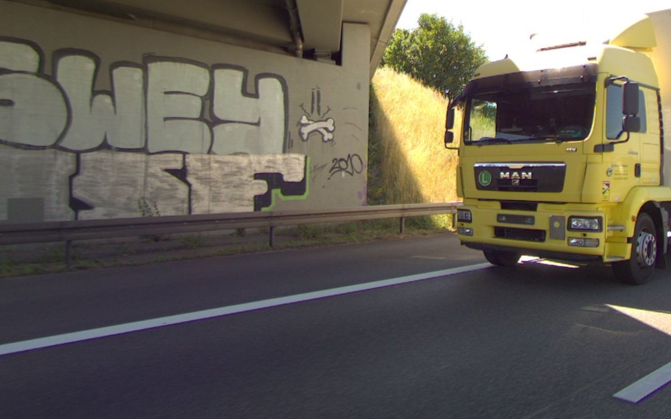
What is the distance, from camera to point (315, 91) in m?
16.2

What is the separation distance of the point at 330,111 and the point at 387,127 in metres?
7.92

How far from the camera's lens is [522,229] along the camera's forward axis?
8.51 m

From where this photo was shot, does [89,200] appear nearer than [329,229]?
Yes

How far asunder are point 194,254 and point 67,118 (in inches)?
170

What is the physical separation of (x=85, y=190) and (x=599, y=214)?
32.7 ft

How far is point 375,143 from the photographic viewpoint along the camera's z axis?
2311 centimetres

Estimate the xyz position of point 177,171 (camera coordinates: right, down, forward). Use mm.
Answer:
(-3794, -876, 13618)

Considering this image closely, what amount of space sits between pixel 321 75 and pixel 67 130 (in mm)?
7221

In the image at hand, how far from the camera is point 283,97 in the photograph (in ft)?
51.0

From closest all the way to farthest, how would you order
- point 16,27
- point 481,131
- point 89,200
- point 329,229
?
point 481,131
point 16,27
point 89,200
point 329,229

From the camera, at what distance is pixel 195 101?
13.8 m

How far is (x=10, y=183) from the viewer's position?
11209mm

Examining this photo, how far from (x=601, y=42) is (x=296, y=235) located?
8.62 m

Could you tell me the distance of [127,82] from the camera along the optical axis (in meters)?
12.6

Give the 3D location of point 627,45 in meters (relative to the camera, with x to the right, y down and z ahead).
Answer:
(4.02, -2.17, 7.89)

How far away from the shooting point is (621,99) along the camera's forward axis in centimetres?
811

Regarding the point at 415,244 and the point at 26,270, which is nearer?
the point at 26,270

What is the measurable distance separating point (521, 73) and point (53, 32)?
9247 millimetres

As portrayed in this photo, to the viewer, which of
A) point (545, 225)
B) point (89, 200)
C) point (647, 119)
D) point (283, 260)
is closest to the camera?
point (647, 119)

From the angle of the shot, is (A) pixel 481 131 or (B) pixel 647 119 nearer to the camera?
(B) pixel 647 119

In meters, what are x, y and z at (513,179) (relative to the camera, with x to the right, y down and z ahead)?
(2.59, -0.42, 8.40)

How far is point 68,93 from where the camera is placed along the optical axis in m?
11.8
